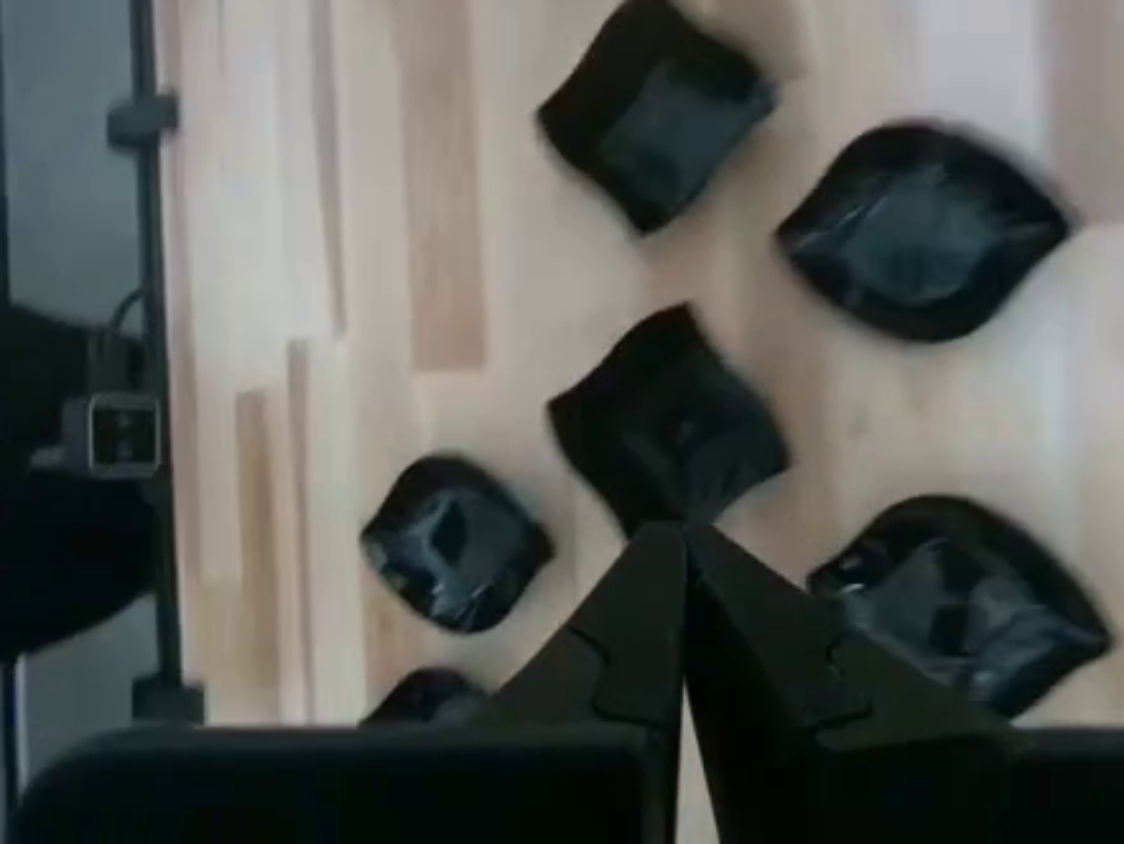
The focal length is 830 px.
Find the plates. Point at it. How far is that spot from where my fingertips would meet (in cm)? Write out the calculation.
Where the fingertips would meet: at (683, 558), depth ≈ 10.9 cm
Plates: at (666, 424), depth ≈ 35.9 cm
Ahead = object depth - fingertip depth = 35.9 - 10.9 = 25.0 cm
Right of the fingertips ≈ 1.7 cm
Down from the fingertips ≈ -1.5 cm
Total distance = √(ahead² + right² + down²) = √(25.0² + 1.7² + (-1.5)²) = 25.1 cm
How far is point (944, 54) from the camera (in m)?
0.351
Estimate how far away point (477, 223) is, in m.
0.436
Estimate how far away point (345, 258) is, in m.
0.469
